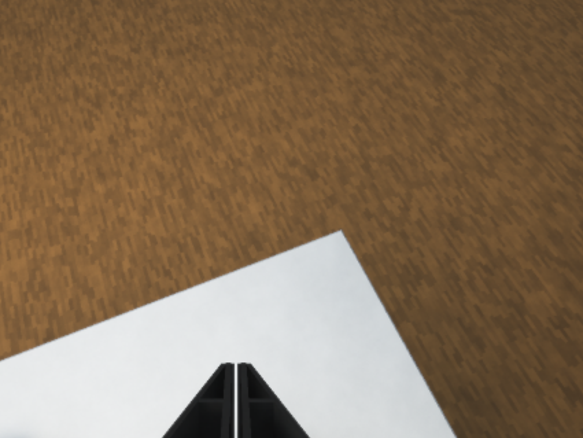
What's the 3D distance the spot at pixel [63, 2] to the spot at pixel [32, 202]? No need to be exact. Don't use digits.

ninety centimetres

The spot at pixel [32, 202] further away than the spot at pixel [63, 2]?

no

What distance separates the spot at pixel [430, 11] from the spot at pixel [183, 328]? No need to be exact. Don't use digits.

one hundred sixty-seven centimetres

How far from the camera would you say the spot at pixel [183, 328] is? No need to be exact. Don't use digits.

forty-one centimetres

